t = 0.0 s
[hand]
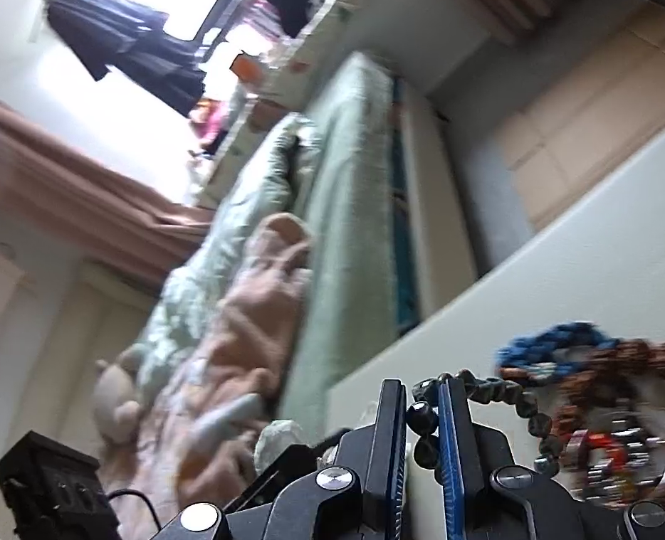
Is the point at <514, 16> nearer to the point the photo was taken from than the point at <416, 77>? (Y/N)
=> Y
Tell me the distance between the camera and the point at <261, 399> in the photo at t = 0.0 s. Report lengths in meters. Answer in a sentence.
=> The camera is separated from the point at <261, 399> in the photo at t = 0.0 s by 0.57 m.
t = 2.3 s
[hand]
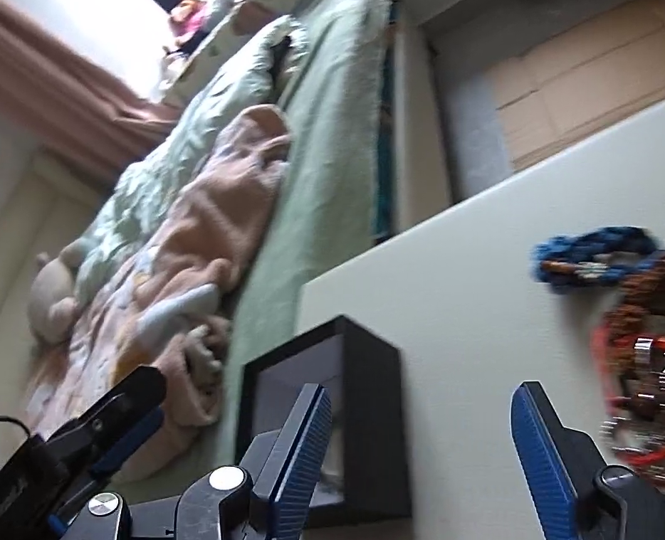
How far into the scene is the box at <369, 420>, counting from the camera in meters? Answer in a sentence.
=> In camera coordinates, the box at <369, 420> has a depth of 0.24 m.
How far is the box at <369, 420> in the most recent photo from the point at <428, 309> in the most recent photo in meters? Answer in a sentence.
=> A string stretched from the box at <369, 420> in the most recent photo to the point at <428, 309> in the most recent photo would measure 0.09 m.
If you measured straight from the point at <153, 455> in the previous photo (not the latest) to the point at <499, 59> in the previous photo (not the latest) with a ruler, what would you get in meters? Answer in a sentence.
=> The point at <153, 455> in the previous photo (not the latest) and the point at <499, 59> in the previous photo (not the latest) are 1.85 m apart.
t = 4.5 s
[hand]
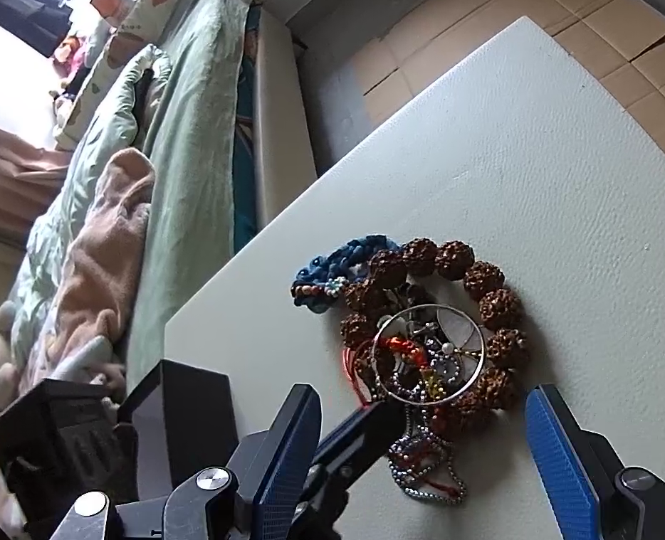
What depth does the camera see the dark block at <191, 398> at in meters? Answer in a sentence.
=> In camera coordinates, the dark block at <191, 398> has a depth of 0.30 m.
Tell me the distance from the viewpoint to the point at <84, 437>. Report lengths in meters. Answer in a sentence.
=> The camera is separated from the point at <84, 437> by 0.15 m.
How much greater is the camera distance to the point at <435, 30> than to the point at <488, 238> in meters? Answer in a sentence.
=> Along the optical axis, the point at <435, 30> lies beyond the point at <488, 238> by 0.84 m.
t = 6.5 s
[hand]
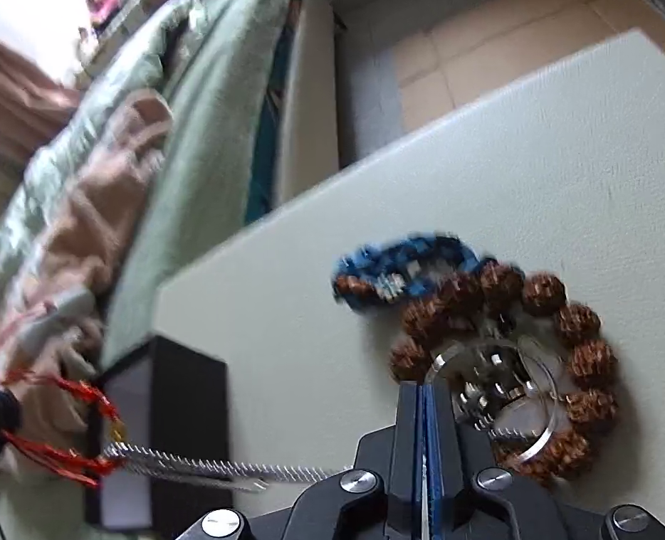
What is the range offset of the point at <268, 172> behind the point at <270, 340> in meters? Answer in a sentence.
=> The point at <268, 172> is farther from the camera than the point at <270, 340> by 0.42 m.
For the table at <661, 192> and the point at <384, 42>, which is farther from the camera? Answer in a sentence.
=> Out of the table at <661, 192> and the point at <384, 42>, the one further from the camera is the point at <384, 42>.
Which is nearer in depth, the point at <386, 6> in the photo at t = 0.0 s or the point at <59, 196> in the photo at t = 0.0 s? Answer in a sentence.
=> Between the point at <386, 6> in the photo at t = 0.0 s and the point at <59, 196> in the photo at t = 0.0 s, the lens is nearest to the point at <386, 6> in the photo at t = 0.0 s.
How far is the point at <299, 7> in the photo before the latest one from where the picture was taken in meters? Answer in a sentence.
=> The photo places the point at <299, 7> in the photo before the latest one at a depth of 1.53 m.
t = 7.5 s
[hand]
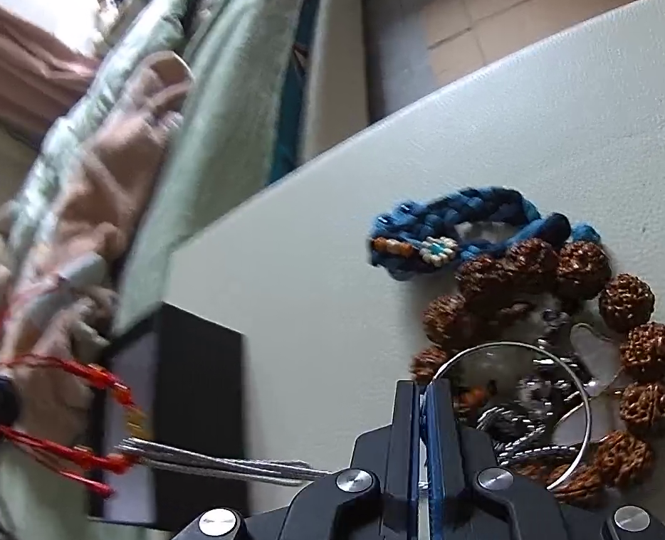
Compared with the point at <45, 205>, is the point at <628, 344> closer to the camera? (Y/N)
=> Y
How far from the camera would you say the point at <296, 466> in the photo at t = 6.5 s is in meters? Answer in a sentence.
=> The camera's distance to the point at <296, 466> in the photo at t = 6.5 s comes out to 0.22 m.
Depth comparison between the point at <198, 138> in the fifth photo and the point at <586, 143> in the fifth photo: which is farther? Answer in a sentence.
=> Between the point at <198, 138> in the fifth photo and the point at <586, 143> in the fifth photo, the one lying at greater depth is the point at <198, 138> in the fifth photo.
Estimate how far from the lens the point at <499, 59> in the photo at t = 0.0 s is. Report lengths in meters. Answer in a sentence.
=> The camera is separated from the point at <499, 59> in the photo at t = 0.0 s by 1.48 m.
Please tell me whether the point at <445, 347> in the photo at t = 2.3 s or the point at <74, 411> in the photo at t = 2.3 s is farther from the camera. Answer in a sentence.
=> Of the pair the point at <445, 347> in the photo at t = 2.3 s and the point at <74, 411> in the photo at t = 2.3 s, the one farther out is the point at <74, 411> in the photo at t = 2.3 s.
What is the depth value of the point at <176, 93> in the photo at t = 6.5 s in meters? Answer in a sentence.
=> In camera coordinates, the point at <176, 93> in the photo at t = 6.5 s has a depth of 0.74 m.
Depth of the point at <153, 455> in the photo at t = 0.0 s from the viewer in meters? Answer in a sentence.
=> From where the picture was taken, the point at <153, 455> in the photo at t = 0.0 s is about 1.18 m away.
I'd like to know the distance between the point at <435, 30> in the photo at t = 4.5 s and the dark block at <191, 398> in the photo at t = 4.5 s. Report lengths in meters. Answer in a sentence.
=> The direct distance between the point at <435, 30> in the photo at t = 4.5 s and the dark block at <191, 398> in the photo at t = 4.5 s works out to 1.11 m.
